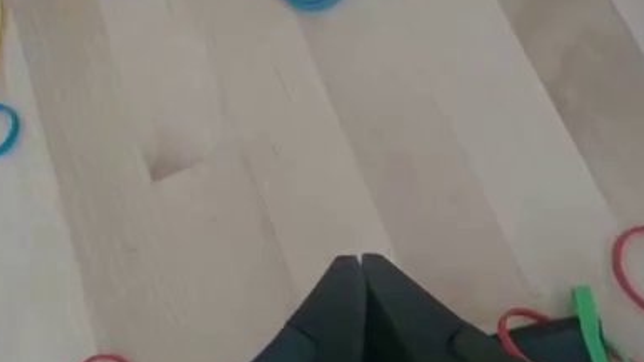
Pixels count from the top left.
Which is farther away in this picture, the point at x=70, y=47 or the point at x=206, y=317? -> The point at x=70, y=47 sits farther back.
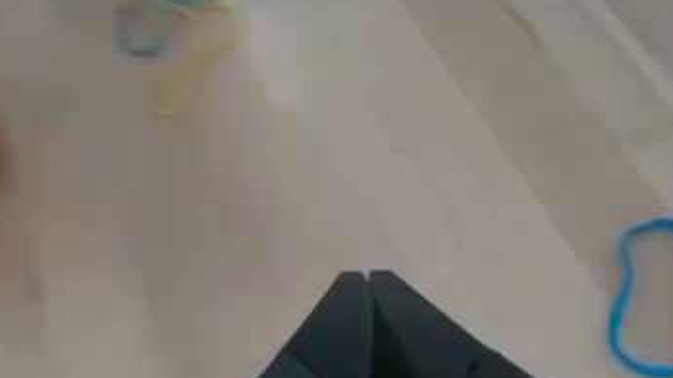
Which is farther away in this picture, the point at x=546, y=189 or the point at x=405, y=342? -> The point at x=546, y=189 sits farther back.
